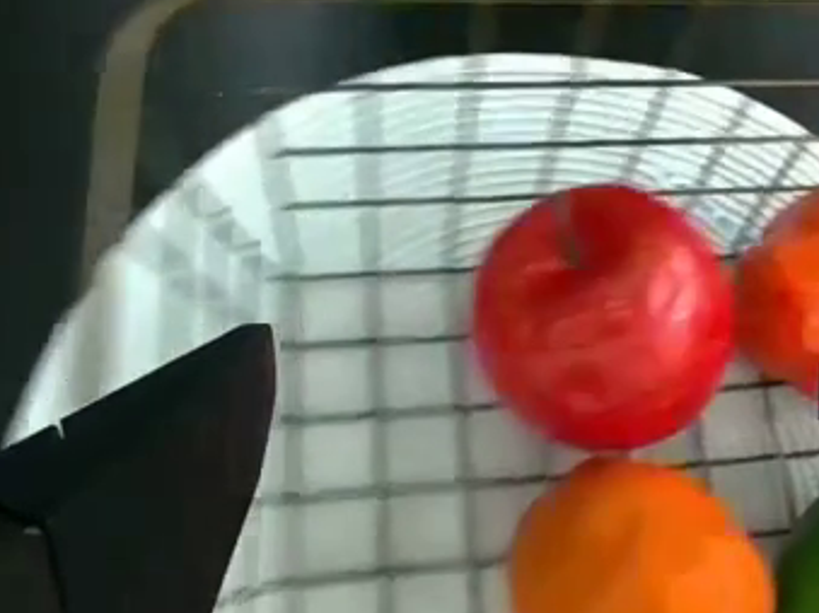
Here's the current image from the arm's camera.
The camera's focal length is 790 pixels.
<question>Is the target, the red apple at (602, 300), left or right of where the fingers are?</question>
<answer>Right</answer>
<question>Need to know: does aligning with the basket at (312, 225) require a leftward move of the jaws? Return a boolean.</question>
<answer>True</answer>
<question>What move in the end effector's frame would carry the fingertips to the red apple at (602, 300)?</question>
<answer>Right 2.0 centimeters, down 3.5 centimeters, forward 9.5 centimeters</answer>
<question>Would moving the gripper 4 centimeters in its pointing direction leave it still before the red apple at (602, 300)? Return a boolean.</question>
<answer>True</answer>
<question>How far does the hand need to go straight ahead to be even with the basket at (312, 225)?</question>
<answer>Roughly 17.8 centimeters</answer>
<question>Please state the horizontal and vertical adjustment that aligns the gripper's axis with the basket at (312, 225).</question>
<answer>Left 7.6 centimeters, down 4.4 centimeters</answer>
